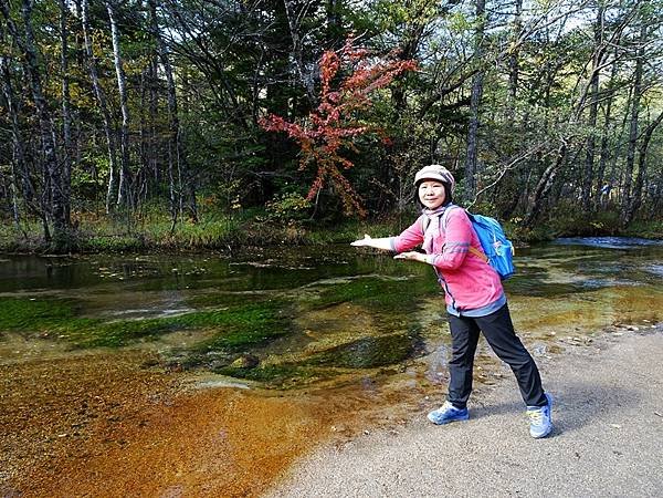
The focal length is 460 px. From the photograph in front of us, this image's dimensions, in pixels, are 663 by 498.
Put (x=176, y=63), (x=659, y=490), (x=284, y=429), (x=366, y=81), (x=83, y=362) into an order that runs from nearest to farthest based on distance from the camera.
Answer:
(x=659, y=490)
(x=284, y=429)
(x=83, y=362)
(x=366, y=81)
(x=176, y=63)

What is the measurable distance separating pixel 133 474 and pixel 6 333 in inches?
142

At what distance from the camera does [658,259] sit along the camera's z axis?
1190 cm

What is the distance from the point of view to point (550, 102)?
16922 millimetres

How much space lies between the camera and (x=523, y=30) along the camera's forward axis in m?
12.8

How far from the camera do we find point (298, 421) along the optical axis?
2971mm

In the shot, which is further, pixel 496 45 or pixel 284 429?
pixel 496 45

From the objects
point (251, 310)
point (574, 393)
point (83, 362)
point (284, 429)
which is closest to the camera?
point (284, 429)

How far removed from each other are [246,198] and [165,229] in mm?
3266

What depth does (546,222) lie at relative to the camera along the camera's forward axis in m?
18.4

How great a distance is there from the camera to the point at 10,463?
2.48 m

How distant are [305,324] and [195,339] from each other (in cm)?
131

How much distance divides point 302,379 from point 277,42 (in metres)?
12.3

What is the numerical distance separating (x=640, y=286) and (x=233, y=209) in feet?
33.9

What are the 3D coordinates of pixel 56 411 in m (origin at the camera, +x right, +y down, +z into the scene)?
(-1.88, 1.11, 3.12)

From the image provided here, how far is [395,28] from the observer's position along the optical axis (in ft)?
46.4

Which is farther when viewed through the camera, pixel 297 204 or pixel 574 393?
pixel 297 204

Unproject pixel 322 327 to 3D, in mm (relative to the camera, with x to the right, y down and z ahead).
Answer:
(-112, 928, 5441)

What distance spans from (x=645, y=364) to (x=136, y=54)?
16.9 meters

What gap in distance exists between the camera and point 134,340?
15.8ft

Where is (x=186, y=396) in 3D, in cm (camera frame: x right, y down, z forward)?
(-107, 108, 336)

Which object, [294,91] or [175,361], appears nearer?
[175,361]

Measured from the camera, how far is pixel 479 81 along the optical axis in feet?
47.8
